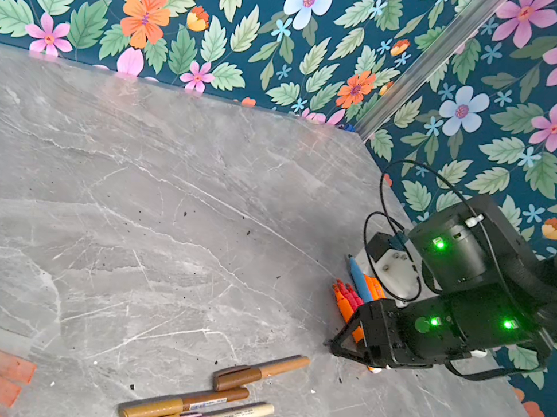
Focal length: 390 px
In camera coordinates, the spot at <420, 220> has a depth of 36.6 in.
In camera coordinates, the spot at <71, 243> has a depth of 14.2 in.
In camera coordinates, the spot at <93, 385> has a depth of 11.7 in.
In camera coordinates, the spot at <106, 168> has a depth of 17.6 in.
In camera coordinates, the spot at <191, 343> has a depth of 15.1 in.
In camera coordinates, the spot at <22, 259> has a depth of 12.6 in.
